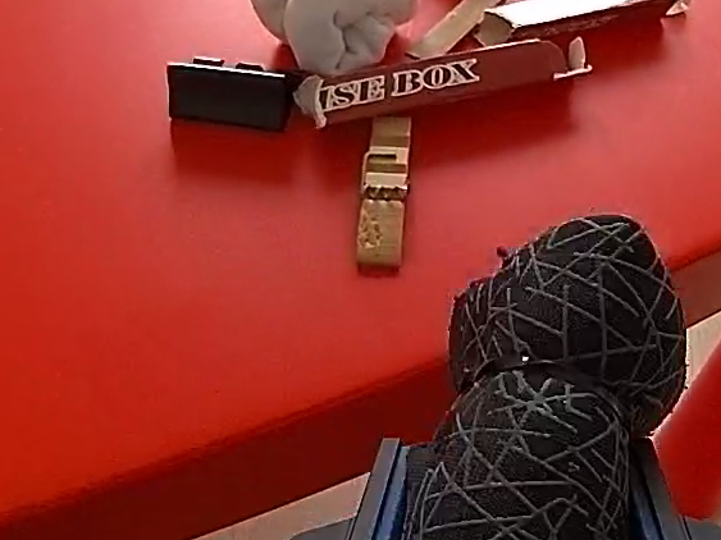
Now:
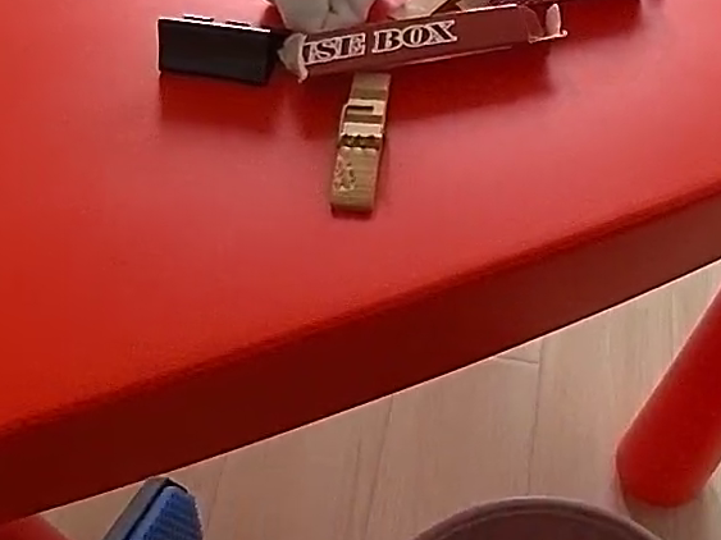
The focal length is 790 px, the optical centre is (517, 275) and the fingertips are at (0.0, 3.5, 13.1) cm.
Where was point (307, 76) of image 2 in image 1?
[326, 123]
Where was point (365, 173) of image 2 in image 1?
[391, 227]
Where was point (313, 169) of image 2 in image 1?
[335, 223]
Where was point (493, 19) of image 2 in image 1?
[516, 56]
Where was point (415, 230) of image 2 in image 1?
[443, 286]
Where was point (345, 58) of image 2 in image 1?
[364, 103]
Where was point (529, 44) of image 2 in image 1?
[553, 80]
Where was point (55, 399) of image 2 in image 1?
[86, 476]
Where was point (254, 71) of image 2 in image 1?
[269, 117]
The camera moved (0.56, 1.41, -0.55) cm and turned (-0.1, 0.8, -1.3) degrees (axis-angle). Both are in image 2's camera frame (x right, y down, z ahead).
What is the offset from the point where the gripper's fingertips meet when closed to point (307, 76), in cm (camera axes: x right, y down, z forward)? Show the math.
In image 1: (326, 123)
Lens distortion: too large to triangulate
Depth: about 22.8 cm
Right of the camera: about -6.3 cm
Down from the camera: about -6.1 cm
From the fingertips = (right, down, depth) - fingertips = (-6.3, -6.1, 22.8) - (0.0, 3.5, 13.1) = (-6.3, -9.6, 9.7) cm
Would closing now pinch that exact spot? no
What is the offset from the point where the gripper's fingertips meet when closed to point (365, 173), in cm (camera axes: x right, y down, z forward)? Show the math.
In image 1: (391, 227)
Lens distortion: small
With the camera's turn undone = (391, 227) rotated by (0.1, -0.8, 1.3) degrees = (381, 223)
Parallax in y = 223 - 173 = 50 px
Pixels from centre = 223 - 275 = -52 px
Depth = (focal length * move down - pixels from centre * move ahead) / parallax = (790 * 1.41 - (-52) * (-0.55)) / 50 = (1113.9 - 28.6) / 50 = 1085.3 / 50 = 21.7 cm
Right of the camera = (x - centre x) * depth / focal length = (365 - 517) * 21.7 / 790 = -4.2 cm
Down from the camera = (y - centre y) * depth / focal length = (173 - 275) * 21.7 / 790 = -2.8 cm
From the fingertips = (right, down, depth) - fingertips = (-4.2, -2.8, 21.7) - (0.0, 3.5, 13.1) = (-4.2, -6.3, 8.6) cm
Would closing now pinch that exact spot? no
